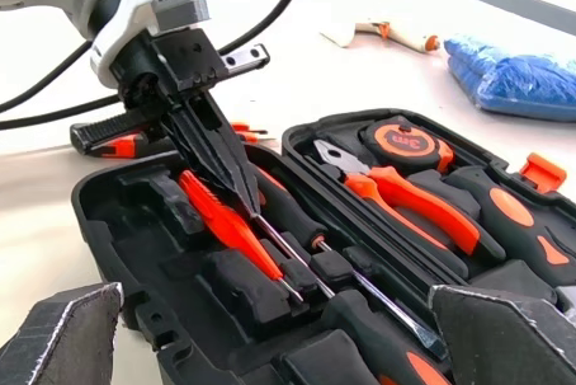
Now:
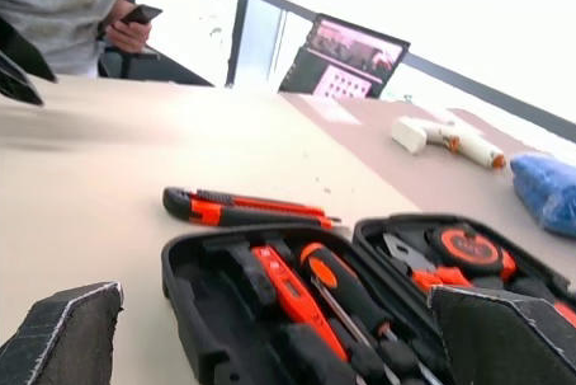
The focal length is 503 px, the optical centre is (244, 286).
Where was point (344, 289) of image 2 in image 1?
[274, 205]
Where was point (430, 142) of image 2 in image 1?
[359, 31]
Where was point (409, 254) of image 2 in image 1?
[341, 158]
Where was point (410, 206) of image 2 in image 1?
[340, 104]
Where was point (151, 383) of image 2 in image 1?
hidden
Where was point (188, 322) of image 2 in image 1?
[107, 265]
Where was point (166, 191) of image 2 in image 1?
[73, 129]
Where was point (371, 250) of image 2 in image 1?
[301, 160]
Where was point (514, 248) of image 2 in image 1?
[451, 136]
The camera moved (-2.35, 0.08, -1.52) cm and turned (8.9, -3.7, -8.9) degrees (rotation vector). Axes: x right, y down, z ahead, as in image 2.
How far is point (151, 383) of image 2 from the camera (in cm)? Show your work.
Match in image 1: hidden, so can't triangulate
Depth ≈ 26.0 cm
